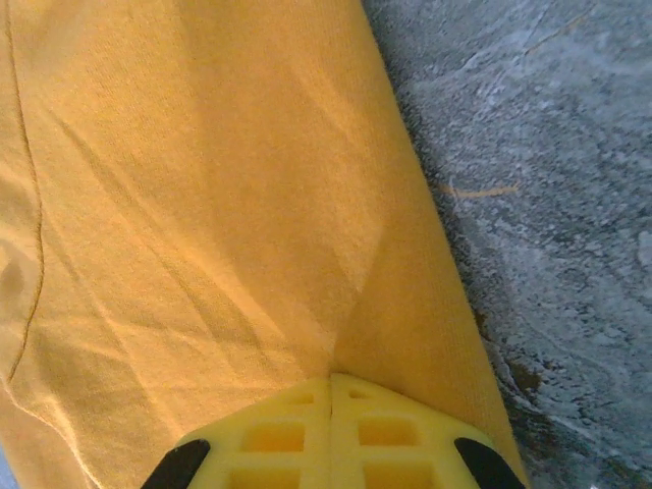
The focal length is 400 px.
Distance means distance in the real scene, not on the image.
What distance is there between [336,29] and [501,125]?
35 millimetres

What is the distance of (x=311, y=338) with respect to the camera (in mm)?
91

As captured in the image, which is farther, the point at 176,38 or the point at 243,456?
the point at 176,38

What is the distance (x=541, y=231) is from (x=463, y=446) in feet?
0.121

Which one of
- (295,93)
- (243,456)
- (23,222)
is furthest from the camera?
(23,222)

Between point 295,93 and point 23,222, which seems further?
point 23,222

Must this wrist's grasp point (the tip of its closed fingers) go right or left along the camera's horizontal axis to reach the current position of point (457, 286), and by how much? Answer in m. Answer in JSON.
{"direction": "right", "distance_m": 0.023}

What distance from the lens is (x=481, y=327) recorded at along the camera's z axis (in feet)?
0.244

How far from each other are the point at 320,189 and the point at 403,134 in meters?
0.020

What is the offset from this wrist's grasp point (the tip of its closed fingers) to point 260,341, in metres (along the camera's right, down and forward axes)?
(-0.018, -0.011, 0.007)

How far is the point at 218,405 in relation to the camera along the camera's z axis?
0.372 ft

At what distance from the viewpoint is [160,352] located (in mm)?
122

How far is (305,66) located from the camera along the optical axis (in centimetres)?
7.8

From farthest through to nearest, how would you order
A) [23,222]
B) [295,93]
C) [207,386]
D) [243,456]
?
1. [23,222]
2. [207,386]
3. [295,93]
4. [243,456]

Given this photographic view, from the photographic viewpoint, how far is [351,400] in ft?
0.255

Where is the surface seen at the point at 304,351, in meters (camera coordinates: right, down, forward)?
(-0.005, 0.025, 0.093)

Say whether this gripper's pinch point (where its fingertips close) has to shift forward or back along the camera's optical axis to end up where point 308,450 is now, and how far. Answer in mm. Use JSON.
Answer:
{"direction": "back", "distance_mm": 32}

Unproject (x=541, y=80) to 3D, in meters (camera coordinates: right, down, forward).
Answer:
(0.034, -0.026, 0.062)

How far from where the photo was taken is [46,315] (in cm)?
15.6

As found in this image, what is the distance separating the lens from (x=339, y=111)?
7.6 centimetres

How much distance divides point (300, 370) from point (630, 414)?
0.064 metres

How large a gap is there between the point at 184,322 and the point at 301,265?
1.84 inches

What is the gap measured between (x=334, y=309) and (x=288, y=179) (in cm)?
3.0

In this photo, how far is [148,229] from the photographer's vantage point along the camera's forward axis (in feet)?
0.384

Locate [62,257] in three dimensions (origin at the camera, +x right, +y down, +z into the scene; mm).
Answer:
(-97, 4, 145)

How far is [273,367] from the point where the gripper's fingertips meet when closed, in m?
0.017
